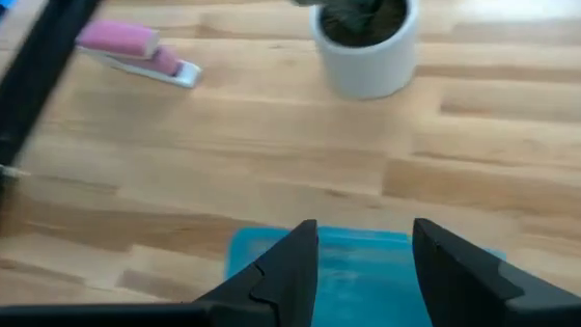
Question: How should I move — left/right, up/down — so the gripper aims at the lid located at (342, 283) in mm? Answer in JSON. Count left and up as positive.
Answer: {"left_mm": 7, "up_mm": -135}

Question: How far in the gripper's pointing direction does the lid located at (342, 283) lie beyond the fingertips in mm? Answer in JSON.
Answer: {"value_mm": 147}

